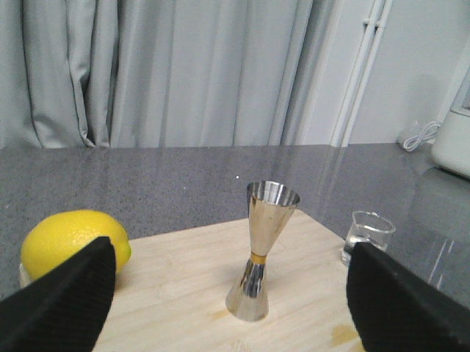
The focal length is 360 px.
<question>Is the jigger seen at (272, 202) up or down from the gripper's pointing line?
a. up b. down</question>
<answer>b</answer>
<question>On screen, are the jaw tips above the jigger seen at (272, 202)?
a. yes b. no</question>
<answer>b</answer>
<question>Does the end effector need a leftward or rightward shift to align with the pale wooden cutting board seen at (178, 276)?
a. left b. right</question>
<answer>a</answer>
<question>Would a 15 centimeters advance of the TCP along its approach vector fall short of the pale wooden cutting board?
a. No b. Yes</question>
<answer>b</answer>
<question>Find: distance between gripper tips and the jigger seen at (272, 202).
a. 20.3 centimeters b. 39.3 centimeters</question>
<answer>a</answer>
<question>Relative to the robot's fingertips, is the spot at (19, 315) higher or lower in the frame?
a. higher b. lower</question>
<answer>b</answer>
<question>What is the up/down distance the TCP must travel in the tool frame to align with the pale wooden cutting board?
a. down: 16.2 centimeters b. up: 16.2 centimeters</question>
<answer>a</answer>
